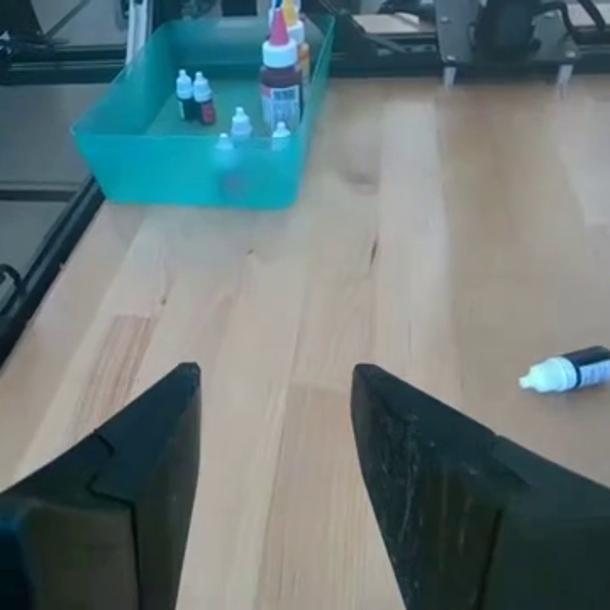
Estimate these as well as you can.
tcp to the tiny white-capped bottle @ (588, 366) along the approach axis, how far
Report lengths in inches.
approx. 6 in

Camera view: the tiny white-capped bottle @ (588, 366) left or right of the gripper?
right

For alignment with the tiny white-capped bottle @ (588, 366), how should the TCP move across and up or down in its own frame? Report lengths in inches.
right 7 in and down 3 in

